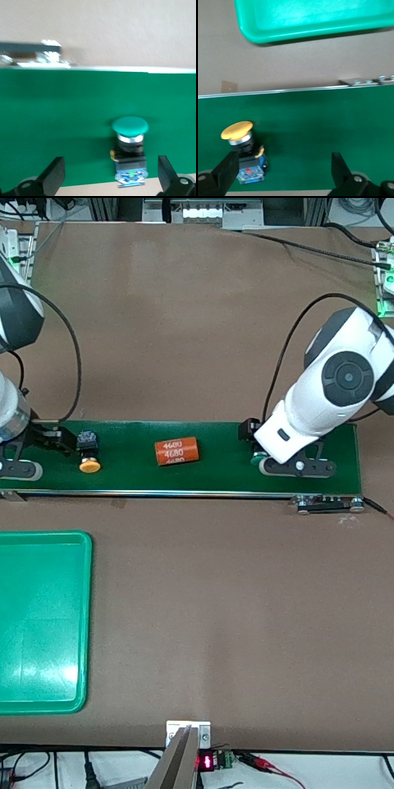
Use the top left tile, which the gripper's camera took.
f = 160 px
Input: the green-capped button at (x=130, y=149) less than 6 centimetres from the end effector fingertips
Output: Yes
